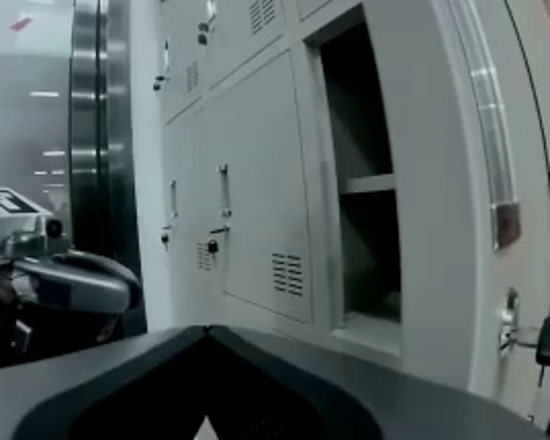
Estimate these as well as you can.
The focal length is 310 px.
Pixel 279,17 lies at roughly 45 centimetres from the camera.
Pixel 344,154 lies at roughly 45 centimetres from the camera.
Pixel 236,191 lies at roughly 60 centimetres from the camera.
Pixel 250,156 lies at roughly 55 centimetres from the camera.
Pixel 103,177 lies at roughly 93 centimetres from the camera.
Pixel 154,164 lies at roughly 90 centimetres from the camera.
